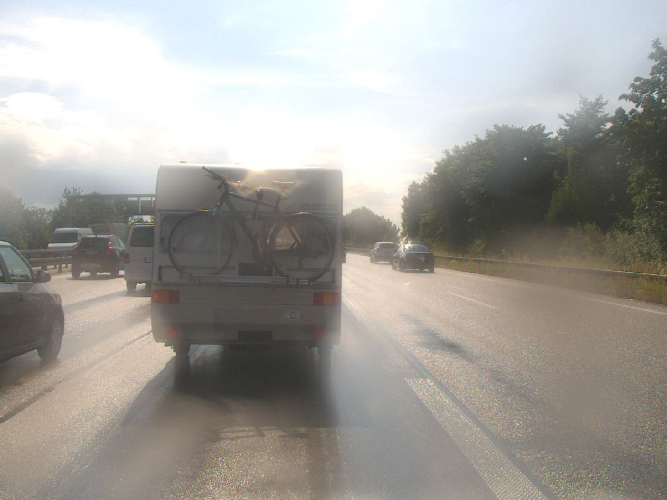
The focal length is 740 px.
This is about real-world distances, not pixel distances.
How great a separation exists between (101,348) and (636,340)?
8487mm

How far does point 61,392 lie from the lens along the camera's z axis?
24.2 feet

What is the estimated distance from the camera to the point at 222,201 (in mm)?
7911

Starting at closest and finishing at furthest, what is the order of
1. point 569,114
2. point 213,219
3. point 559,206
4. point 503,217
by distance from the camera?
point 213,219 → point 559,206 → point 569,114 → point 503,217

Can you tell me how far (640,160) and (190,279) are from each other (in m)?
23.8

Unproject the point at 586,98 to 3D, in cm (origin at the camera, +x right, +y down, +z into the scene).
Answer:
(1514, -861, 4418)

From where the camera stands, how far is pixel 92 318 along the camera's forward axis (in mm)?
14455

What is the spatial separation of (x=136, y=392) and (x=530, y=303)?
1405 centimetres

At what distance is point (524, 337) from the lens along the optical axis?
1239 centimetres

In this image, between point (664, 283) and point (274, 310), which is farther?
point (664, 283)

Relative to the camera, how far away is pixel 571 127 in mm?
43414

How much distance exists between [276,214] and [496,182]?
40153 millimetres

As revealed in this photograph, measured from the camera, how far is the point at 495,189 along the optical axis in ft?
160

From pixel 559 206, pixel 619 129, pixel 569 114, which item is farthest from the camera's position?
pixel 569 114

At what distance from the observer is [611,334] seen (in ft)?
42.7

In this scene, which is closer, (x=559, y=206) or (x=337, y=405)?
(x=337, y=405)

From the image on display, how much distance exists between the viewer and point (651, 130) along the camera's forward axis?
88.0 ft

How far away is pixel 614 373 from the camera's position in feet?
29.6

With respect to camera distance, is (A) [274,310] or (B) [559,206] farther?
(B) [559,206]

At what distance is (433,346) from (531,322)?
14.8 feet

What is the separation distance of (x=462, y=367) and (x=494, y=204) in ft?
143

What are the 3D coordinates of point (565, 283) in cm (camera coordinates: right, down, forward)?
(886, 122, 2838)

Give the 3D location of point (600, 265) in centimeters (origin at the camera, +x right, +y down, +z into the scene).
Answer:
(1060, 60, 2942)
